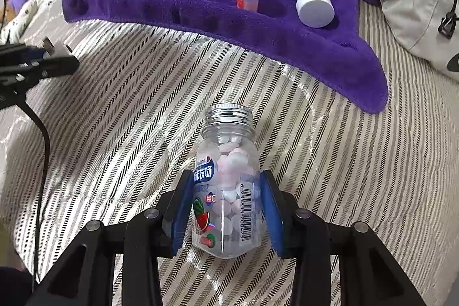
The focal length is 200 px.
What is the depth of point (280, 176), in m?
0.124
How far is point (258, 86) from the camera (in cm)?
14.8
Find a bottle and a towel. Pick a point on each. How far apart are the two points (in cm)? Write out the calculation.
Bottle: pixel (227, 228), depth ~ 8.6 cm
Towel: pixel (200, 5), depth ~ 13.4 cm
Gap in the image plane ~ 14.4 cm
Depth gap = 13.4 - 8.6 = 4.8 cm
Distance = sqrt(gap in the image plane**2 + depth gap**2) = sqrt(14.4**2 + 4.8**2) = 15.2 cm
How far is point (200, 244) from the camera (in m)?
0.088
